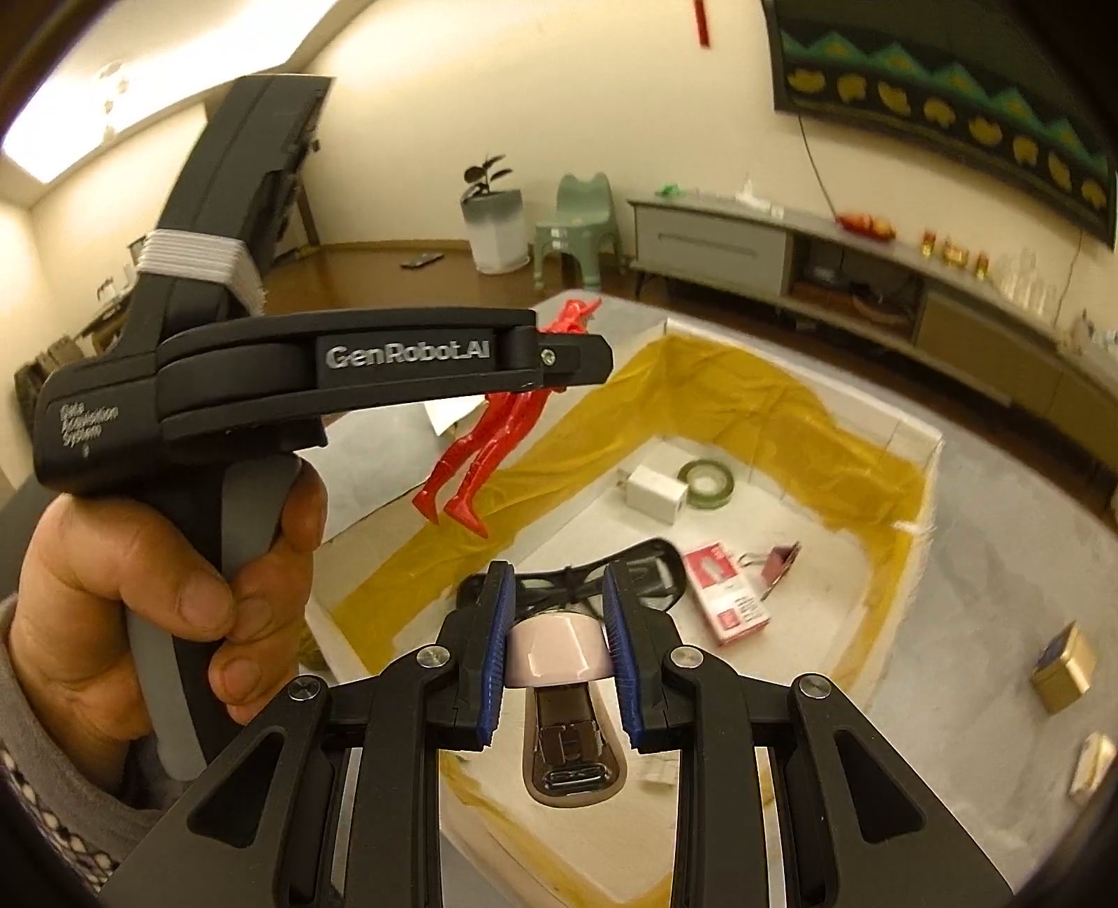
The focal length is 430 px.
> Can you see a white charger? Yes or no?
yes
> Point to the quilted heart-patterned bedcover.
no quilted heart-patterned bedcover in view
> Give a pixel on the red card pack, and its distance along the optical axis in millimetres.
(727, 594), 238 millimeters
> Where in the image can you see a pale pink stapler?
(556, 654)
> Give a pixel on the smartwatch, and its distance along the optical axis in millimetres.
no smartwatch visible
